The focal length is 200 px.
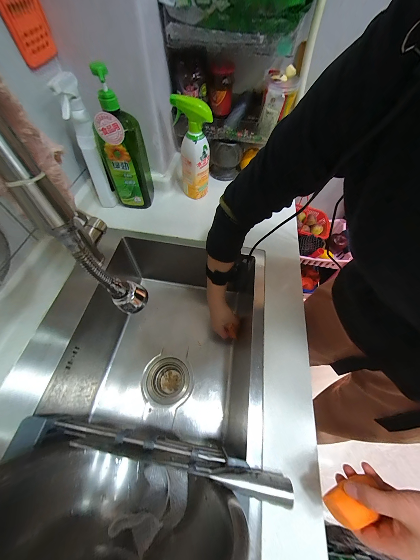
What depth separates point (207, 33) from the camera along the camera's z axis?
0.410 metres

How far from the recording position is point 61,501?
0.901ft

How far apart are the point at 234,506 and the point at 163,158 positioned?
2.405 feet

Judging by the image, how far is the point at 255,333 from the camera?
0.423 m

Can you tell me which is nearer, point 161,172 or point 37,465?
point 37,465

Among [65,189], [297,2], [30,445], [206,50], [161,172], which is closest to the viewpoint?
[65,189]

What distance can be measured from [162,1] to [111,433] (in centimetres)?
79.9

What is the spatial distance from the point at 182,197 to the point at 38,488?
2.115 feet

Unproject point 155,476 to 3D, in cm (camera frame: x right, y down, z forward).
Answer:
(-8.5, 30.7, 31.8)

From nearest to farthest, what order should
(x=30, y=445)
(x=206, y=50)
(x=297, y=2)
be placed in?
(x=30, y=445)
(x=297, y=2)
(x=206, y=50)

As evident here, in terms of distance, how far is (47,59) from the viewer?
0.377m

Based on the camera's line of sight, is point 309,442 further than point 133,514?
Yes

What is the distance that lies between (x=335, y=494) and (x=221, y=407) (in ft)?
0.966

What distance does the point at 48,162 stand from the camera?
0.178m

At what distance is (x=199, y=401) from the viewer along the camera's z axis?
20.43 inches

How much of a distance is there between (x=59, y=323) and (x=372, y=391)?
70.9 centimetres

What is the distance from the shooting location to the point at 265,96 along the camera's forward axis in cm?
52.0

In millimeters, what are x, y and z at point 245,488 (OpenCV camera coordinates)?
(48, 284, 277)

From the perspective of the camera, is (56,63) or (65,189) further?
(56,63)

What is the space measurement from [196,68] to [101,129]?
0.273 meters

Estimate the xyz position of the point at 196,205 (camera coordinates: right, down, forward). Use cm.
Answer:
(-4.3, -23.0, 62.4)

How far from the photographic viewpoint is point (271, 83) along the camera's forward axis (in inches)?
19.29

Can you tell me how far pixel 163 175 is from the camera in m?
0.598
